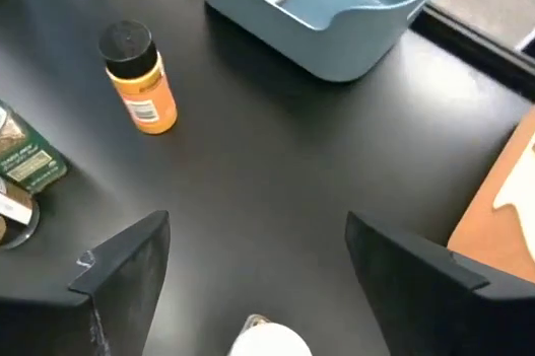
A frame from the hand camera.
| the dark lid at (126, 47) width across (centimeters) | 4 |
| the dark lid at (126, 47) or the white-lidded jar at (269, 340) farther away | dark lid |
